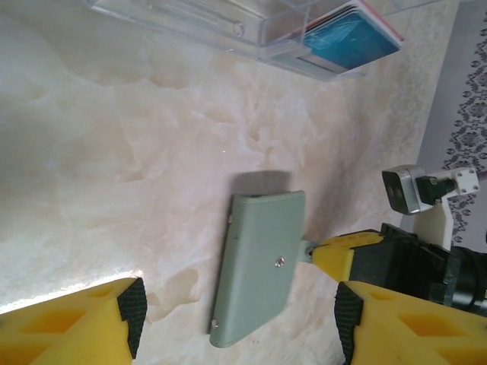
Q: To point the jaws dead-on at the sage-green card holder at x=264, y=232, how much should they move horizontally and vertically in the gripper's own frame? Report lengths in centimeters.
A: 1.6 centimeters to the right and 4.4 centimeters down
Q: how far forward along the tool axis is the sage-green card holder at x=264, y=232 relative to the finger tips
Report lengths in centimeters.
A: 9.6 centimeters
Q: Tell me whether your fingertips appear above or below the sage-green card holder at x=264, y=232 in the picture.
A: below
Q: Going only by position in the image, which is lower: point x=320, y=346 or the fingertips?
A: point x=320, y=346
